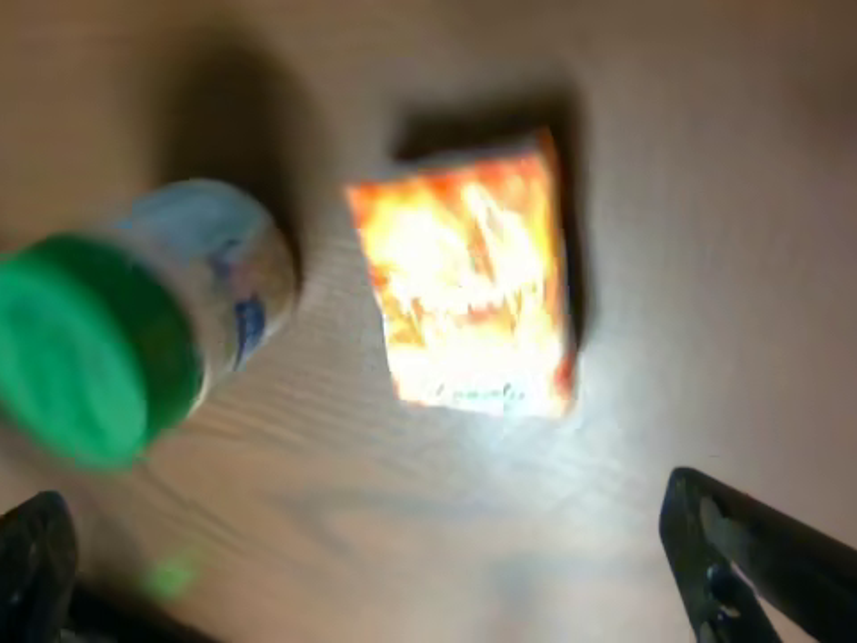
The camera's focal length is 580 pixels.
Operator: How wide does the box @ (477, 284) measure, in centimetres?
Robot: 5.2 cm
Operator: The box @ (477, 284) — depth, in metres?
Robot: 0.152 m
